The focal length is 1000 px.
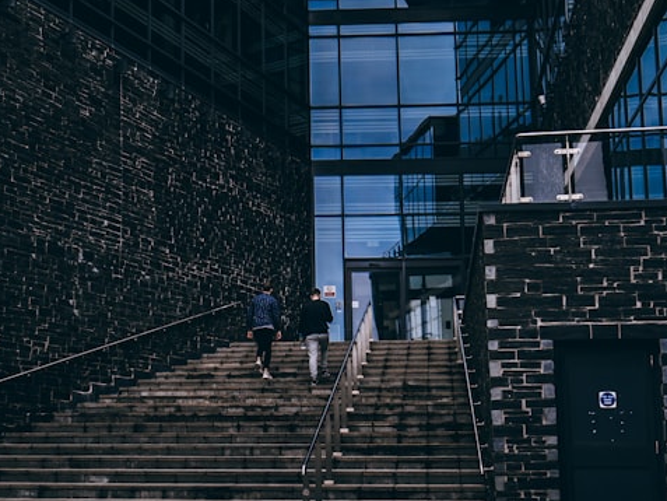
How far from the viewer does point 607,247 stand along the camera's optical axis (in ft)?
35.2

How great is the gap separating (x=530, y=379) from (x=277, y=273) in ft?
44.4

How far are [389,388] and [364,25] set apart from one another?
1399cm

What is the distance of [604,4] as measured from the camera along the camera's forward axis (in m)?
15.8

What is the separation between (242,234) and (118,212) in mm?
4557

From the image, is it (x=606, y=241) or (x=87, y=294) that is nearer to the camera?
(x=606, y=241)

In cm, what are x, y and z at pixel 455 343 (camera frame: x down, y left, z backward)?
(168, -221, -1802)

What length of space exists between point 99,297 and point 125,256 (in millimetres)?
1080

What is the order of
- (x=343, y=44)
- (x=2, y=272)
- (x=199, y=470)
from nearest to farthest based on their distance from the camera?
(x=199, y=470), (x=2, y=272), (x=343, y=44)

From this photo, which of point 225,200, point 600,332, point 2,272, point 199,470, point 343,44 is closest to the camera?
point 600,332

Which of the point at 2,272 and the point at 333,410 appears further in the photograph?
the point at 2,272

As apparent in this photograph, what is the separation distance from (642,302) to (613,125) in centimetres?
524

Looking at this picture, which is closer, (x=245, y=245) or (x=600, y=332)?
(x=600, y=332)

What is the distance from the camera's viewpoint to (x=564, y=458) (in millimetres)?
10453

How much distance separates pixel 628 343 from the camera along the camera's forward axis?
10.6 meters

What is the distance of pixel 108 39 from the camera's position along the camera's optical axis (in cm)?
1855

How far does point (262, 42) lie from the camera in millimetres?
24450

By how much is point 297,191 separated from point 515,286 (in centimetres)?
1463

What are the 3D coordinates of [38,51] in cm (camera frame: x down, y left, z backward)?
(-321, 475, -1659)

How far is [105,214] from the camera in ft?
58.5

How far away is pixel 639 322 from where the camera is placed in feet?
34.5

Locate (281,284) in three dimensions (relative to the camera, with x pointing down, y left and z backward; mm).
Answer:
(813, 1209, -23801)

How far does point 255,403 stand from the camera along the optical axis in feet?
49.7
